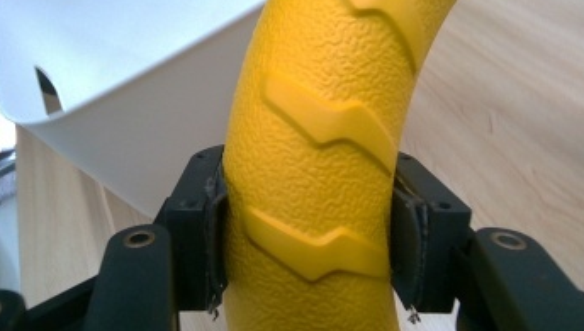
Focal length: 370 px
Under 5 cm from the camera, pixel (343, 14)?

Nope.

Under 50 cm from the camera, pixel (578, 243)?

Yep.

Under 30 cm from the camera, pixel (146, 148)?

Yep.

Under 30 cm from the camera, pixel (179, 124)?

Yep.

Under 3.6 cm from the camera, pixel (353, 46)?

Nope.

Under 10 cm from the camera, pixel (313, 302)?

Yep.

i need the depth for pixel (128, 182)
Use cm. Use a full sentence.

From where the picture was taken, pixel (128, 182) is about 23.2 cm away.

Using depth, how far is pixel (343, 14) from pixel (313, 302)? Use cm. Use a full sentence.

The distance of pixel (343, 14) from pixel (313, 302) is about 5.7 cm.

